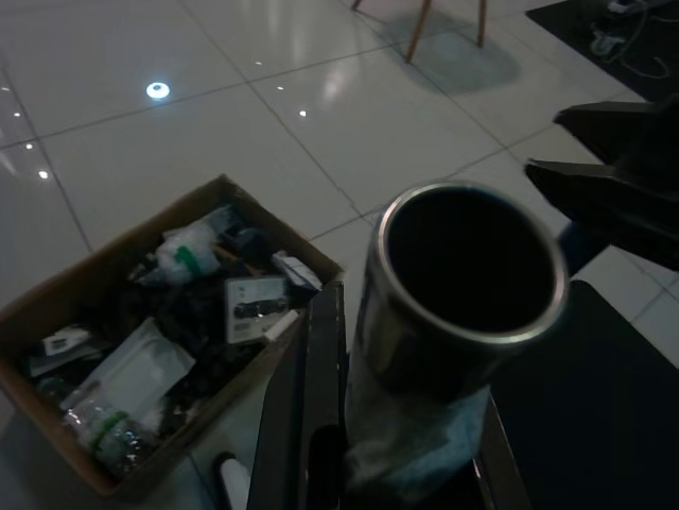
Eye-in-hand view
Question: The point at [159, 355] nearer to the lens than the point at [71, 457]?
Answer: No.

Question: The point at [36, 413] is less than 900mm from camera, true?
Answer: Yes.

Question: What's the depth to the point at [181, 202]?
Answer: 731mm.

Question: In this picture, how far from the camera is the point at [156, 232]?
Answer: 721mm.

Question: distance the point at [71, 457] and the point at [156, 232]
Answer: 351mm.

Question: Distance from the point at [312, 376] to the point at [159, 355]?
Answer: 655mm.

Question: Say whether the point at [190, 274] is located less than 1000mm from the camera that shot this.
Answer: Yes.

